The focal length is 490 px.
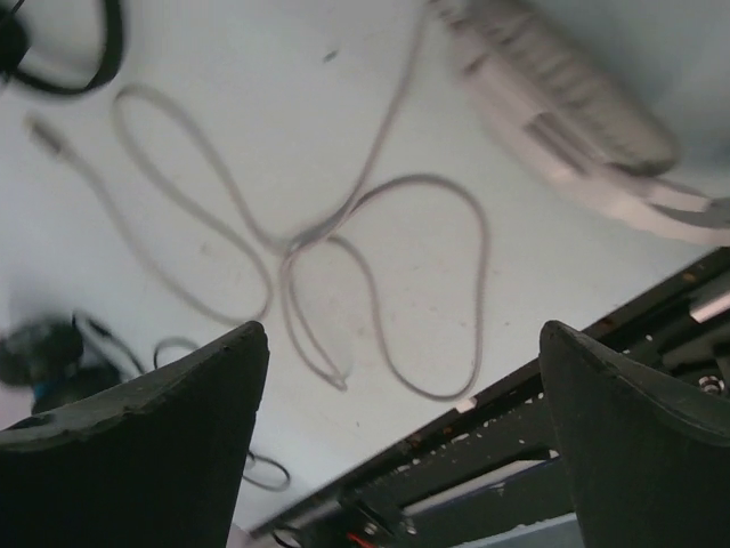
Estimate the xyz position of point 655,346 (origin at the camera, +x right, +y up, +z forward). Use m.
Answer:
(0.194, -0.048, 0.312)

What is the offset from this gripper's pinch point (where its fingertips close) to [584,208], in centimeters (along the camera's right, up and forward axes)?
(12.5, 5.9, 14.5)

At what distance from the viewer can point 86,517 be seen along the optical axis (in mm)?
70

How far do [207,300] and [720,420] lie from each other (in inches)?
19.72

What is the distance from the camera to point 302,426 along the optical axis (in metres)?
0.570

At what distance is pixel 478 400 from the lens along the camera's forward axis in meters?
0.421

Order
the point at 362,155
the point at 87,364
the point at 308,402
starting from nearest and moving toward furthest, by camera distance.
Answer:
1. the point at 362,155
2. the point at 308,402
3. the point at 87,364

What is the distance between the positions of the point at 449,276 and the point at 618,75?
0.174m

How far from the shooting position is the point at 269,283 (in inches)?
18.29

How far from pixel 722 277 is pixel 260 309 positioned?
383mm

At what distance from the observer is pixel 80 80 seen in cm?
43.7

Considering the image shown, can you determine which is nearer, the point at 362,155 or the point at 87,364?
the point at 362,155

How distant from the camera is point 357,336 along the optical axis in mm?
447

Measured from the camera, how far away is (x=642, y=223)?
0.697 feet

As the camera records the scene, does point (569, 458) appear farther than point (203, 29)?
No

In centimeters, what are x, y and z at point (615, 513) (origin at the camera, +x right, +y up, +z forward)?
(5.0, -4.8, 9.3)

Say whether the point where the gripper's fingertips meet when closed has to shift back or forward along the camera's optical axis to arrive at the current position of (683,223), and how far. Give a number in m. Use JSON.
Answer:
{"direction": "forward", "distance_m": 0.059}

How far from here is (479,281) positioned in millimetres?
356

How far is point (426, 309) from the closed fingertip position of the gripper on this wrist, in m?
0.248

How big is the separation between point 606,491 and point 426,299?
0.293 m

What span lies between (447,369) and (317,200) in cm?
17.8

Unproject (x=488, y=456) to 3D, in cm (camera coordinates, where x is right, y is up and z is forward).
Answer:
(11.6, -17.0, 44.9)

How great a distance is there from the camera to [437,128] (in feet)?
1.020

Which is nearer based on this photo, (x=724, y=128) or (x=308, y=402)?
(x=724, y=128)

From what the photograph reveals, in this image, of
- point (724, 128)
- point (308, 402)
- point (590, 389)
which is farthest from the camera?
point (308, 402)

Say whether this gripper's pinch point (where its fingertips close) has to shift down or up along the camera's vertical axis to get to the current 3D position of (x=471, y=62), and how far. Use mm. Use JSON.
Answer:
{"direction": "up", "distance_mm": 105}

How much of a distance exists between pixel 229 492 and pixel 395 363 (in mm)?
330
